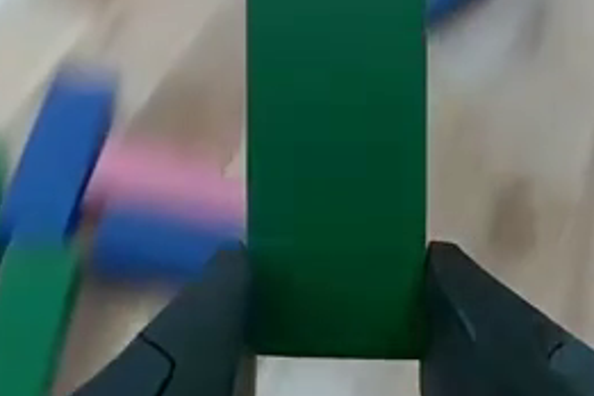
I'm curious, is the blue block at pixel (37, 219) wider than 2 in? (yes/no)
no
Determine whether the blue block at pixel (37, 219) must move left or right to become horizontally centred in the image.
right
